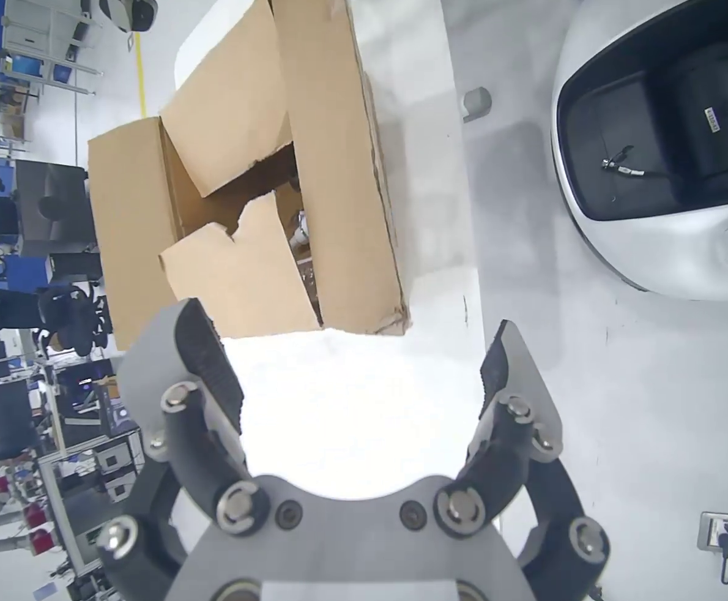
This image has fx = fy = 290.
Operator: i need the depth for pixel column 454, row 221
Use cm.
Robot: 33.9
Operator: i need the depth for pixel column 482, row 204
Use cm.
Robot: 89.4
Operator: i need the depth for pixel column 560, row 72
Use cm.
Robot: 50.9
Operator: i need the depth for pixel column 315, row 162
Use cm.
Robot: 23.5
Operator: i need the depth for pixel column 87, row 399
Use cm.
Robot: 271.3
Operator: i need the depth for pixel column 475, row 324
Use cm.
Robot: 33.7
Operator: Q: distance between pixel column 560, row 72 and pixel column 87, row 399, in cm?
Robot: 409.8
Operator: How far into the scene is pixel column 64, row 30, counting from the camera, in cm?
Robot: 266.1
